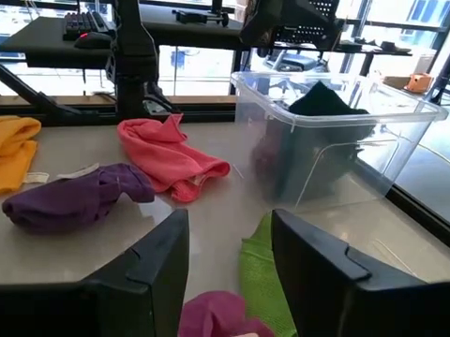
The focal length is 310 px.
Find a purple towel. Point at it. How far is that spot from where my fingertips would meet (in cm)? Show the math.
Where the fingertips would meet: pixel (234, 222), depth: about 10.9 cm
Purple towel: pixel (65, 205), depth: about 31.3 cm
Forward = object depth - fingertip depth = 31.3 - 10.9 = 20.4 cm
Right of the fingertips: about -15.4 cm
Down from the fingertips: about 1.8 cm
Straight-line distance = sqrt(forward^2 + right^2 + down^2) = sqrt(20.4^2 + (-15.4)^2 + 1.8^2) = 25.6 cm
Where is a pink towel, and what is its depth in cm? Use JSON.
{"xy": [213, 314], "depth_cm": 22.2}
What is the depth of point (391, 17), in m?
3.863
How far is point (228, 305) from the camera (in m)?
0.230
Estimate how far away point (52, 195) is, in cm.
31.7
